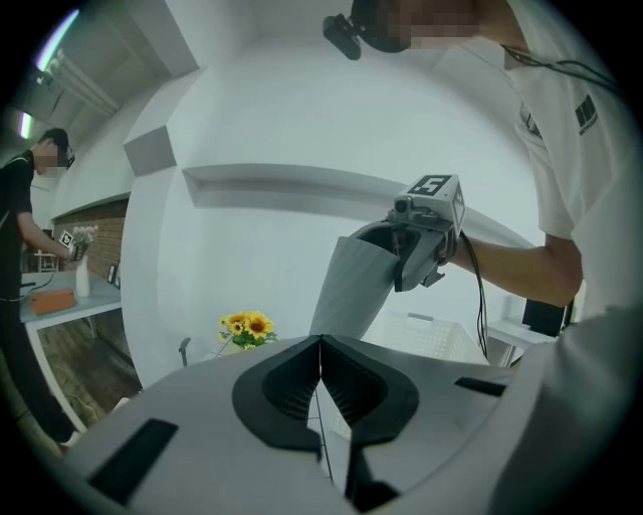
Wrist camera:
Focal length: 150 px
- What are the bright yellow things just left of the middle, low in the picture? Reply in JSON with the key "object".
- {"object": "sunflowers"}
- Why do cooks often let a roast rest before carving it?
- Resting helps the meat keep its juices when it is cut.
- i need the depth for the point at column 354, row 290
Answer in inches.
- Approximately 5.8 in.
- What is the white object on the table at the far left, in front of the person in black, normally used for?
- Holding flowers
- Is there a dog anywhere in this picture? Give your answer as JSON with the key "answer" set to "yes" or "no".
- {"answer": "no"}
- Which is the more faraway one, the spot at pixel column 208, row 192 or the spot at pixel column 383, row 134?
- The spot at pixel column 208, row 192.
